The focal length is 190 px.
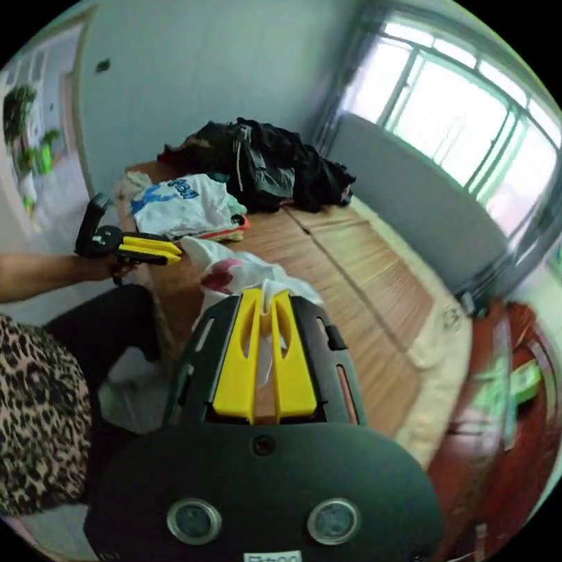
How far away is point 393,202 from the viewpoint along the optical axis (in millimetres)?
2050

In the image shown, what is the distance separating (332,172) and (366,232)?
0.506 meters

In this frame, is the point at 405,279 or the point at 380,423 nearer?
the point at 380,423

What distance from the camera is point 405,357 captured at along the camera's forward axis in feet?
2.505

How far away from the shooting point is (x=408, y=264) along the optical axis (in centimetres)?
125.6

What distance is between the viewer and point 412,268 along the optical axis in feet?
4.080

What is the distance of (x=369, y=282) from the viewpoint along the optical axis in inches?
38.99

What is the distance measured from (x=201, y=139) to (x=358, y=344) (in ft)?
4.656

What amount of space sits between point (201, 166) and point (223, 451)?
1.308 m

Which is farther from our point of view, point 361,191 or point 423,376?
point 361,191

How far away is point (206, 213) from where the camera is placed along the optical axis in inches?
29.09

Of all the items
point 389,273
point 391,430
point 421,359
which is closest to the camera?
point 391,430

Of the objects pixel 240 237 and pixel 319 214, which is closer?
pixel 240 237

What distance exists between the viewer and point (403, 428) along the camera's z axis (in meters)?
0.549

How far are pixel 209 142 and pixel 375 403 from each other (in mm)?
1572

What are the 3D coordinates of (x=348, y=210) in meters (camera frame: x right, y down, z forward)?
(0.533, -0.564, 1.451)

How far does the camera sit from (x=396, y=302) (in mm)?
964

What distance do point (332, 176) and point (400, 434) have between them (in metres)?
1.514

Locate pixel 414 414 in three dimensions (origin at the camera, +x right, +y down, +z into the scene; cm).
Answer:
(59.1, 55.0, 59.5)

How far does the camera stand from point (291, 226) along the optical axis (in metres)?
1.065

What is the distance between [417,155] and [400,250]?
4.532 feet

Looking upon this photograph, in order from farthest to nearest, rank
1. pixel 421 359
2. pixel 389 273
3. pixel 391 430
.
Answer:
pixel 389 273, pixel 421 359, pixel 391 430

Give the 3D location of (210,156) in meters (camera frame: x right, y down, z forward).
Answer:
(-0.414, -0.767, 1.012)
